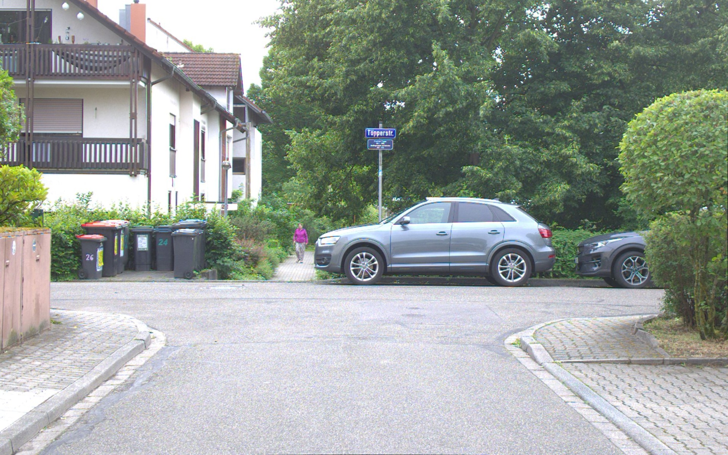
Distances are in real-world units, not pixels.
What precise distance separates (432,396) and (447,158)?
16.9 meters

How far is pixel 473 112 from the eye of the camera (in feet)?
88.7

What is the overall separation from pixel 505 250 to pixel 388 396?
13025mm

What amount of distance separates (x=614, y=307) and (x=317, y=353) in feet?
25.6

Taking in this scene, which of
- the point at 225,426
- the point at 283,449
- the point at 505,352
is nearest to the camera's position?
the point at 283,449

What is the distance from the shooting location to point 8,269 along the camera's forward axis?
11487mm

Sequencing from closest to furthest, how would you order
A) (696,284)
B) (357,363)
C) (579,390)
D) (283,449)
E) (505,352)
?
(283,449)
(579,390)
(357,363)
(505,352)
(696,284)

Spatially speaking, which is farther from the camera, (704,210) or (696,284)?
(696,284)

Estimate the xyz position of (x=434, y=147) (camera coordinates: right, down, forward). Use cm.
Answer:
(160, -165, 2862)

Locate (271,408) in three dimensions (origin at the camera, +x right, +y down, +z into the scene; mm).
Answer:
(-656, 1340, 9470)

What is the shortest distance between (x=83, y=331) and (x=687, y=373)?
20.6ft

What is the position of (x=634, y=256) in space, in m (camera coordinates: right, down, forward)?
(4.74, 0.58, 22.56)

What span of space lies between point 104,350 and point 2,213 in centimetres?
360

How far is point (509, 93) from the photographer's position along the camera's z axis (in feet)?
102

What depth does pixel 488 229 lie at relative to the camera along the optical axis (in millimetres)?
22856

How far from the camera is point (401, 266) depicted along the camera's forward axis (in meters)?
22.8

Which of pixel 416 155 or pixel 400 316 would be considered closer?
pixel 400 316

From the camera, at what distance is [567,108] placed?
92.1 ft

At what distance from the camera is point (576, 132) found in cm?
2631

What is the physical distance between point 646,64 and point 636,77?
1.99ft

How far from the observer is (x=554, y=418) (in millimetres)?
9278

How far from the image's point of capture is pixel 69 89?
4039 cm

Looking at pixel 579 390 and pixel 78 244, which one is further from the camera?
pixel 78 244
